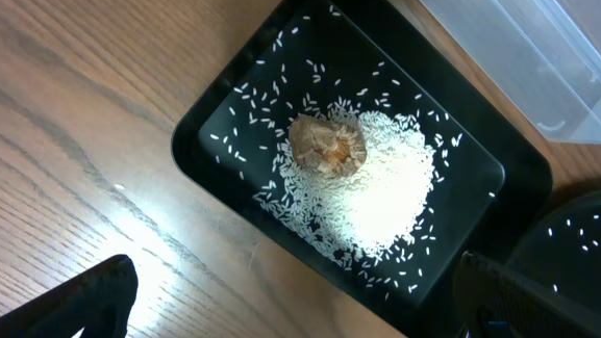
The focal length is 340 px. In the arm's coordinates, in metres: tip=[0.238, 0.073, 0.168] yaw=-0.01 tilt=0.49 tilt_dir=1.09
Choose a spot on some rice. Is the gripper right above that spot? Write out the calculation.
Rice: at (378, 192)
Where the gripper would land: (241, 188)
Gap right in the picture ~ 0.117 m
Gap up in the picture ~ -0.005 m
Picture right, in the arm's axes = (cos(yaw), sin(yaw)) = (cos(-0.01), sin(-0.01)) = (1.000, -0.010)
Picture up, in the arm's axes = (-sin(yaw), cos(yaw)) = (0.010, 1.000)
Move = gap right * picture right + gap up * picture up = 0.117 * (1.000, -0.010) + (-0.005) * (0.010, 1.000) = (0.117, -0.006) m
New position = tip + move = (0.238, 0.073) + (0.117, -0.006) = (0.355, 0.067) m
Distance to move = sqrt(0.117**2 + (-0.006)**2) = 0.117 m
Lined up (within 0.02 m)? 0.117 >= 0.02, so no
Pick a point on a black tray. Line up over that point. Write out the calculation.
Black tray: at (192, 150)
Where the gripper would land: (241, 188)
Gap right in the picture ~ -0.037 m
Gap up in the picture ~ 0.031 m
Picture right, in the arm's axes = (cos(yaw), sin(yaw)) = (cos(-0.01), sin(-0.01)) = (1.000, -0.010)
Picture up, in the arm's axes = (-sin(yaw), cos(yaw)) = (0.010, 1.000)
Move = gap right * picture right + gap up * picture up = -0.037 * (1.000, -0.010) + 0.031 * (0.010, 1.000) = (-0.037, 0.031) m
New position = tip + move = (0.238, 0.073) + (-0.037, 0.031) = (0.201, 0.104) m
Distance to move = sqrt((-0.037)**2 + 0.031**2) = 0.048 m
Lined up to begin with (within 0.02 m)? 0.048 >= 0.02, so no
